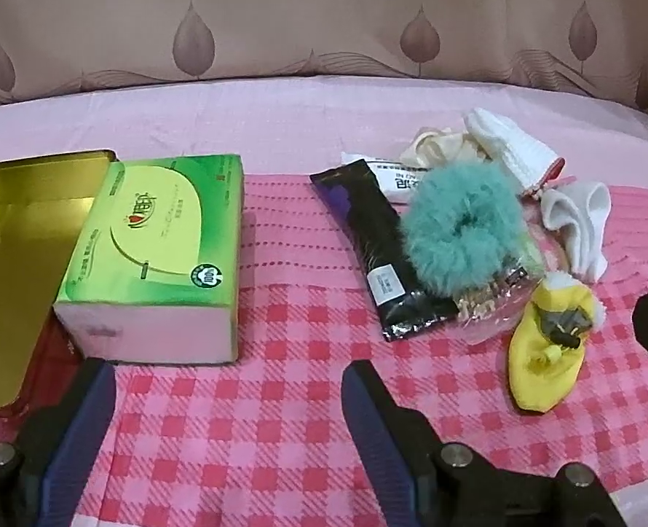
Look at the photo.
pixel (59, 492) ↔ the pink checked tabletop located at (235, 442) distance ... 0.160 meters
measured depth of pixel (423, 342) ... 0.271 meters
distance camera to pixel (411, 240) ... 0.272 meters
